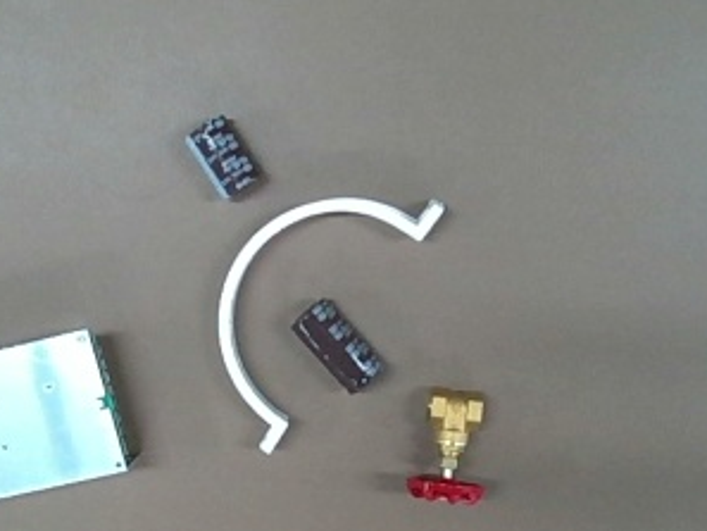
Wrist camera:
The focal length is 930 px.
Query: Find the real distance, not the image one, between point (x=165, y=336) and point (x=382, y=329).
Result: They're about 14.8 cm apart.
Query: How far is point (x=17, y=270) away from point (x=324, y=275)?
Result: approx 21.1 cm
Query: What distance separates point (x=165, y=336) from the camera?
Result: I'd say 62.6 cm.
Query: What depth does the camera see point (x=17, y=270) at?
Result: It's about 62.2 cm away.
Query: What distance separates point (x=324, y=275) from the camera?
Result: Approximately 62.4 cm.
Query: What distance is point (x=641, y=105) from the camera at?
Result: 62.0 cm from the camera.
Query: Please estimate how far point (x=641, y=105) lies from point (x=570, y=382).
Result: Somewhere around 18.3 cm.
